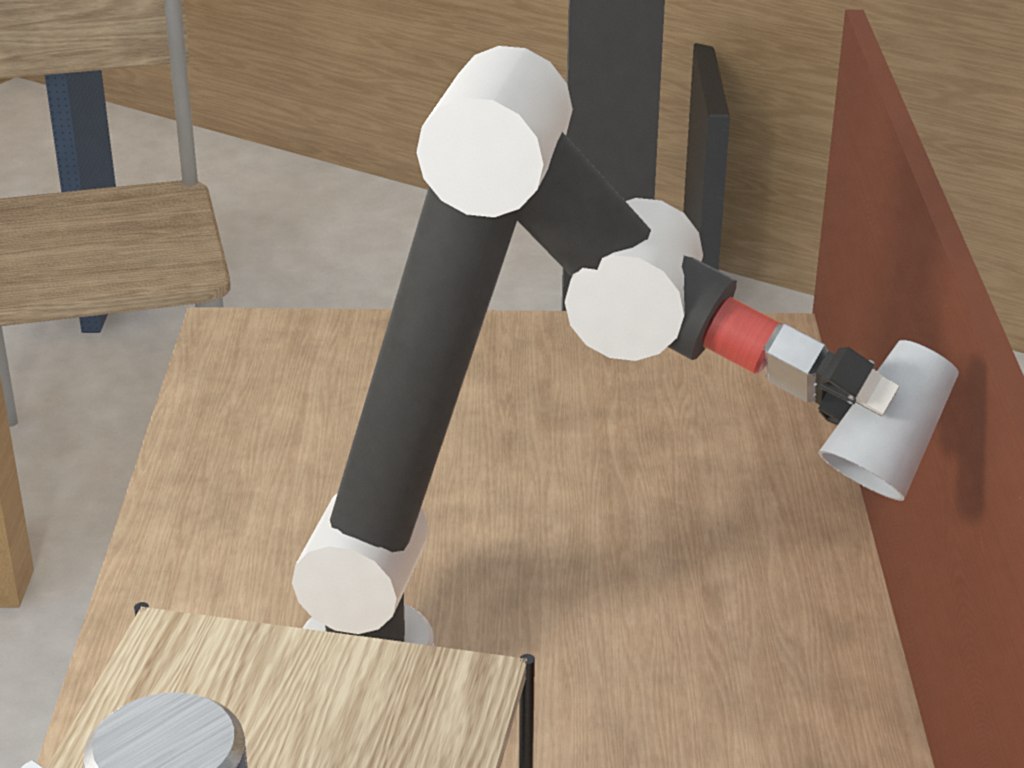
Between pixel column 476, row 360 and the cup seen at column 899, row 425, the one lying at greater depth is pixel column 476, row 360.
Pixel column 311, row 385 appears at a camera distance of 1.99 m.
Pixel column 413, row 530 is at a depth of 1.52 m.
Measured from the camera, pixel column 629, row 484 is 1.83 m away.
